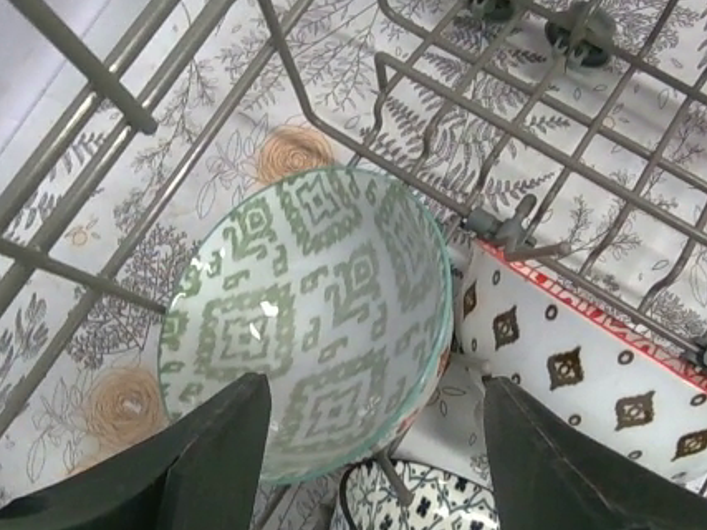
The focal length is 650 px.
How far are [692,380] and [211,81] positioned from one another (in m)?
0.277

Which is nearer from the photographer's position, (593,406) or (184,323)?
(593,406)

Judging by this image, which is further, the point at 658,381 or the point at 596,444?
the point at 658,381

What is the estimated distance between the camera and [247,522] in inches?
5.12

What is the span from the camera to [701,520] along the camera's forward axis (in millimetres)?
62

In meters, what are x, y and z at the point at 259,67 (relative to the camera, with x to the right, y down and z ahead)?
(-0.033, -0.070, 0.235)

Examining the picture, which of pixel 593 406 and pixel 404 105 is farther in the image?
pixel 404 105

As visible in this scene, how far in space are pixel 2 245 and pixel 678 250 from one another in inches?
11.09

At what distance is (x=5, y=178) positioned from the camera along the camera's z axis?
35.4cm

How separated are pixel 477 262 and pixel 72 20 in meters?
0.281

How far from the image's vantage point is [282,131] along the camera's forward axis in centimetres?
33.8

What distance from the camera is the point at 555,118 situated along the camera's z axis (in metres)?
0.324

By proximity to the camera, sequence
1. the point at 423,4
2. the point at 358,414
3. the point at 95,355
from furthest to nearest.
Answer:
the point at 423,4 → the point at 95,355 → the point at 358,414

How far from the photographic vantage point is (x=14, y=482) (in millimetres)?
307

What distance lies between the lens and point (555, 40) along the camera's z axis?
1.042 feet

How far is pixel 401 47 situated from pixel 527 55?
0.066 m

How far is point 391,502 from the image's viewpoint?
229 millimetres

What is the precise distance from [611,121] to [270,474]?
0.787 ft

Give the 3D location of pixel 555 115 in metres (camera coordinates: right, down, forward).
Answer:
(0.103, -0.076, 0.325)

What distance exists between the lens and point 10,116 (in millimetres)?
359

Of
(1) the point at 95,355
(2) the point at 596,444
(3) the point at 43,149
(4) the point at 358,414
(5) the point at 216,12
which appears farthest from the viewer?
(1) the point at 95,355

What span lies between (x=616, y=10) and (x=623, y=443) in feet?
0.821

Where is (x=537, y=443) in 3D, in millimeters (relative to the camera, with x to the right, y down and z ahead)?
(28, 27, 97)
